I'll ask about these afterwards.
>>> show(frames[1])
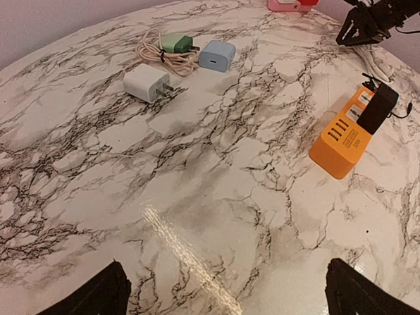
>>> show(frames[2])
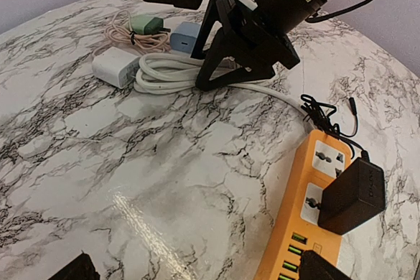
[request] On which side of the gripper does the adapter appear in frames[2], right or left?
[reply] Right.
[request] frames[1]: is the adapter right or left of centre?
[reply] Left.
